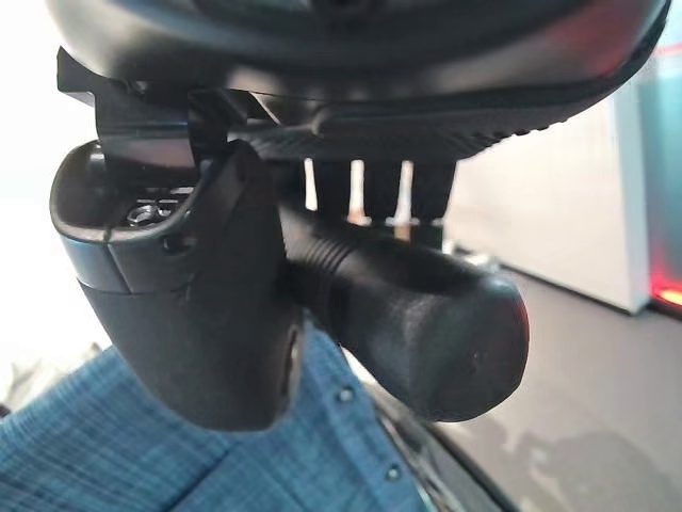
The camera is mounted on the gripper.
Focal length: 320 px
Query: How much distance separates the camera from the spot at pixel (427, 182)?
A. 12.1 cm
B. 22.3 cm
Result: A. 12.1 cm
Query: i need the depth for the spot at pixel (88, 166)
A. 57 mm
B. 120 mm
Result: A. 57 mm
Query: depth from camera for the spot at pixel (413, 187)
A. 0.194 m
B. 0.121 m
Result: B. 0.121 m
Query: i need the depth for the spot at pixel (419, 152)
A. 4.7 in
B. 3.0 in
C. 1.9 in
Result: B. 3.0 in
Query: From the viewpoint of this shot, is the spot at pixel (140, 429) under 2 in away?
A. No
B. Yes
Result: A. No
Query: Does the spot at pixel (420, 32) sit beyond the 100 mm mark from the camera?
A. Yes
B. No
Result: B. No
